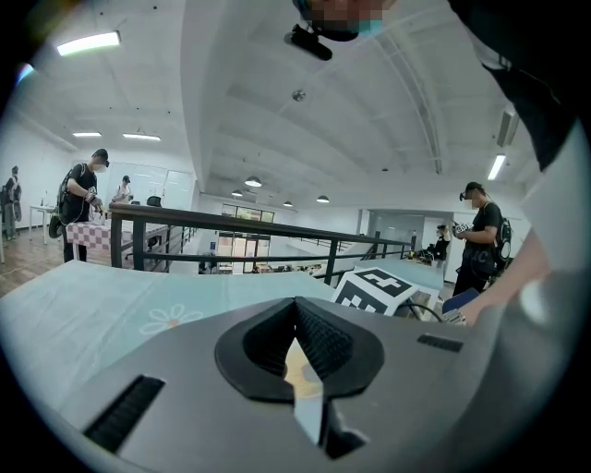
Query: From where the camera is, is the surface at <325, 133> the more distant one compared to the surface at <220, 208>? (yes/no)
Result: No.
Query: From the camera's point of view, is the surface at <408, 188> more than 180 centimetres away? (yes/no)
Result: Yes.
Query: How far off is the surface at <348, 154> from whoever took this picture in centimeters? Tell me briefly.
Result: The surface at <348, 154> sits 389 centimetres from the camera.
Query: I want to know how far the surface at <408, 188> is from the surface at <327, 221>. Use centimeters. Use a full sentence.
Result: Measured point to point, the surface at <408, 188> and the surface at <327, 221> are 354 centimetres apart.
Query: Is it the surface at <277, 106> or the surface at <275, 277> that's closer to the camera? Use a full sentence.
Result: Out of the surface at <277, 106> and the surface at <275, 277>, closest to the camera is the surface at <275, 277>.
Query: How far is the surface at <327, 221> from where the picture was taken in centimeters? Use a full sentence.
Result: The estimated depth of the surface at <327, 221> from the camera is 626 centimetres.
